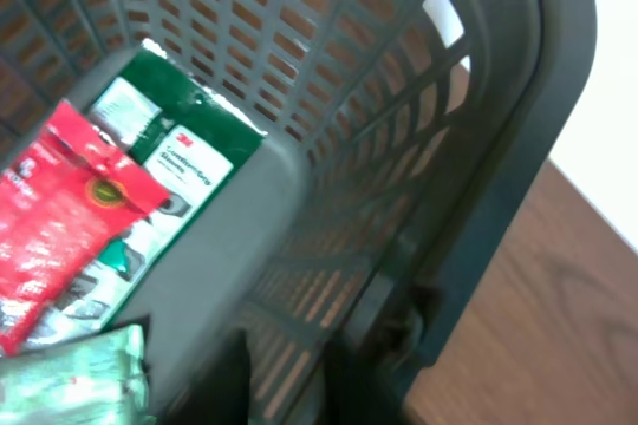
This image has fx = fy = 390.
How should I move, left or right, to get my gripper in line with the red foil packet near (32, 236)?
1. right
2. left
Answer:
2
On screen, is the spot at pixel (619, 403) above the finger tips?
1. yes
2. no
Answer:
2
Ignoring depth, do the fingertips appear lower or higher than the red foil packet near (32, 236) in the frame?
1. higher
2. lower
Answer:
2
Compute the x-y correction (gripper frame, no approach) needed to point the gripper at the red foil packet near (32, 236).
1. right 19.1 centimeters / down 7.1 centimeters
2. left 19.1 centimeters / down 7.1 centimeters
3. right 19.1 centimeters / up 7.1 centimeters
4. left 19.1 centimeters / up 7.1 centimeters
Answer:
2
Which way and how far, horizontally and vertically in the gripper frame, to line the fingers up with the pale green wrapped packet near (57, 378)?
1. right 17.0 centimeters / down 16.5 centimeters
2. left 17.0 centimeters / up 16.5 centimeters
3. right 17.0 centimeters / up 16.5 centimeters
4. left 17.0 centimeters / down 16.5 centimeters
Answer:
4
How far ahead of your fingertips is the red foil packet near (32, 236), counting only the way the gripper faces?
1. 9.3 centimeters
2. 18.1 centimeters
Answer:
2
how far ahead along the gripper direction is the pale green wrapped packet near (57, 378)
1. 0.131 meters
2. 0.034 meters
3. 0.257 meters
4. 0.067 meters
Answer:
1
